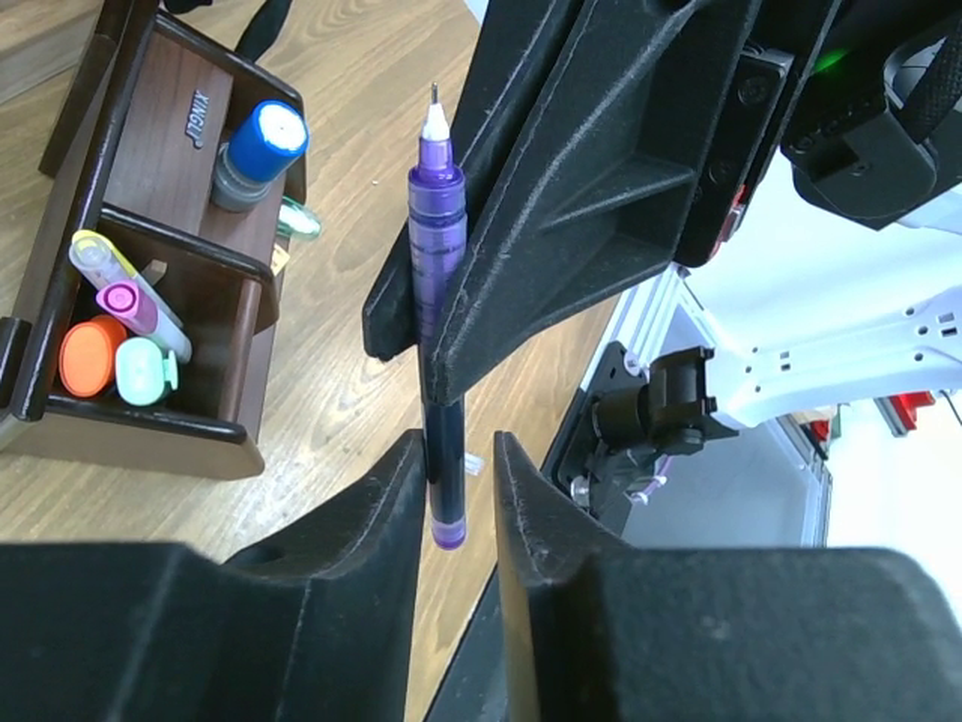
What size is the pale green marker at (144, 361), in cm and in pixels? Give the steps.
Real span ≈ 2.4 cm
Opposite edges: (143, 337), (147, 406)
Apparent span = √((147 − 143)² + (406 − 337)²) = 69 px
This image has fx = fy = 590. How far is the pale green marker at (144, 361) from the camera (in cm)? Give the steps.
Distance from the camera = focal length × real span / apparent span = 590 × 2.4 / 69 = 20.5 cm
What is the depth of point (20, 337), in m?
0.200
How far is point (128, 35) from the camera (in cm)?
23.9
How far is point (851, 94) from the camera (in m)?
0.190
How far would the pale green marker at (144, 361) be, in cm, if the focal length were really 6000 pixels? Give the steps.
Distance from the camera = focal length × real span / apparent span = 6000 × 2.4 / 69 = 208.7 cm
